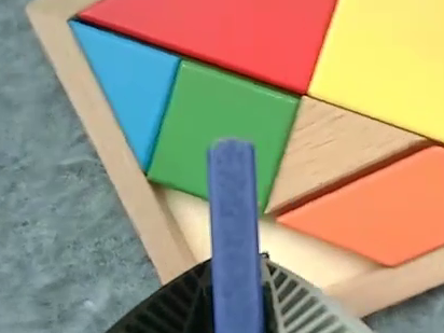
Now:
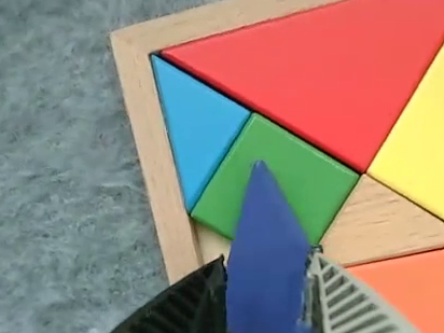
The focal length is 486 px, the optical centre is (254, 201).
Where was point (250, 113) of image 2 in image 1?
[179, 59]
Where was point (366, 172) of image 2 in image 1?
[307, 94]
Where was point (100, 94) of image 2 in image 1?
[37, 72]
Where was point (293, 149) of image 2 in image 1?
[231, 87]
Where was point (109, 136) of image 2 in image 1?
[56, 113]
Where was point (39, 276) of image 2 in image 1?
[28, 263]
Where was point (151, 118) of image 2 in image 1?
[86, 87]
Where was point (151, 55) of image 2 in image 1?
[69, 21]
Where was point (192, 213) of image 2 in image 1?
[149, 175]
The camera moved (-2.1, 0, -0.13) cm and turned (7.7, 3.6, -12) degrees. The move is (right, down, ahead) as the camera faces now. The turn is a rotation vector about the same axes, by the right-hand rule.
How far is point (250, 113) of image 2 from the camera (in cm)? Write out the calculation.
Same point in image 1: (179, 59)
Lens distortion: small
Without the rotation = (179, 59) rotated by (-7.7, -3.6, 12) degrees = (174, 111)
Parallax in x = 174 - 250 = -76 px
Pixels from centre = 174 - 254 = -80 px
Depth = (focal length · move right - pixels from centre · move ahead) / parallax = (486 · (-2.1) - (-80) · (-0.13)) / (-76) = (-1020.6 - 10.4) / (-76) = -1031 / (-76) = 13.6 cm
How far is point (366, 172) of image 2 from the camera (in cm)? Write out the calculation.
Same point in image 1: (307, 94)
Lens distortion: small
Without the rotation = (307, 94) rotated by (-7.7, -3.6, 12) degrees = (290, 171)
Parallax in x = 290 - 366 = -76 px
Pixels from centre = 290 - 254 = 36 px
Depth = (focal length · move right - pixels from centre · move ahead) / parallax = (486 · (-2.1) - 36 · (-0.13)) / (-76) = (-1020.6 - (-4.68)) / (-76) = -1015.92 / (-76) = 13.4 cm
